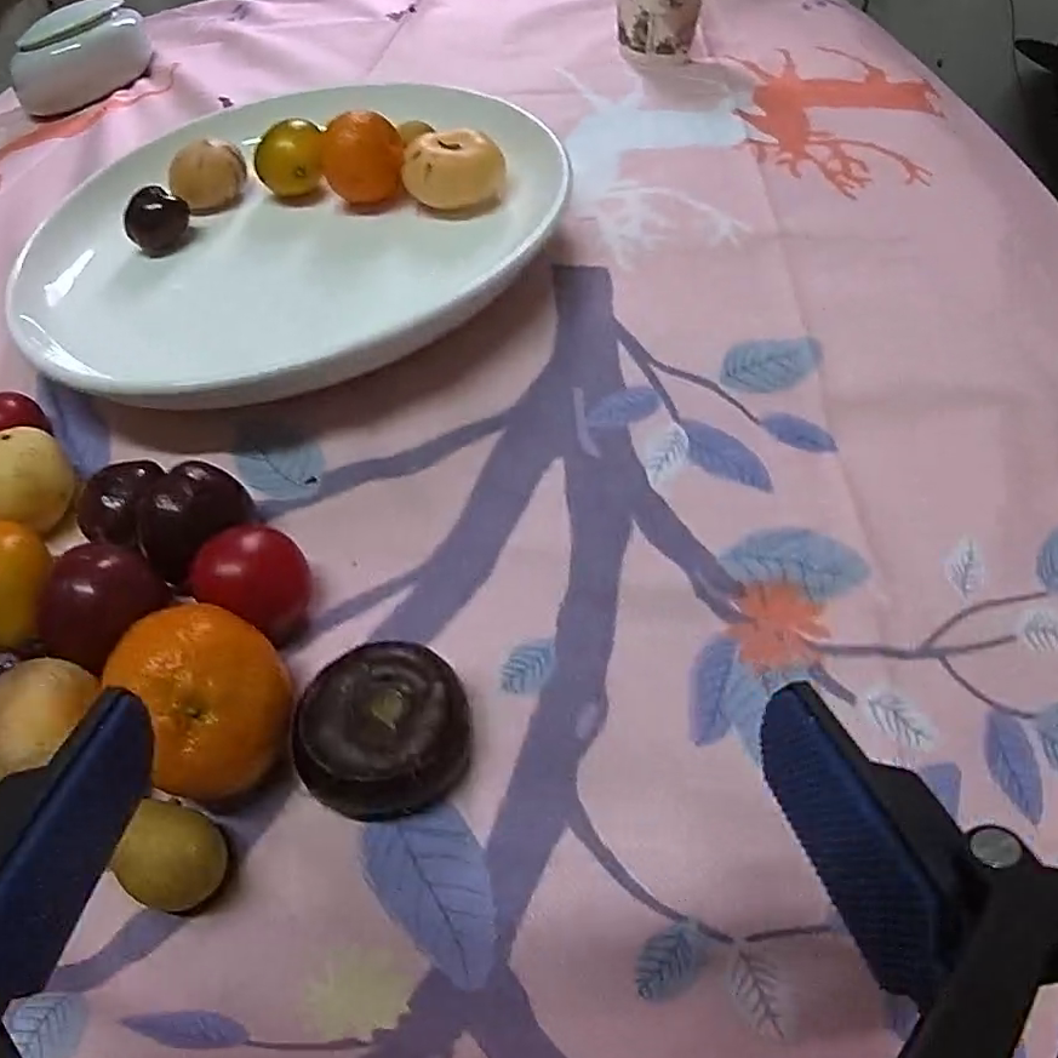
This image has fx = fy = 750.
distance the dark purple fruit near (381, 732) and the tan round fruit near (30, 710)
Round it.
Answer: Approximately 3 in.
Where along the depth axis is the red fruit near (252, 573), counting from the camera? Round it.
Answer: It's 7 in away.
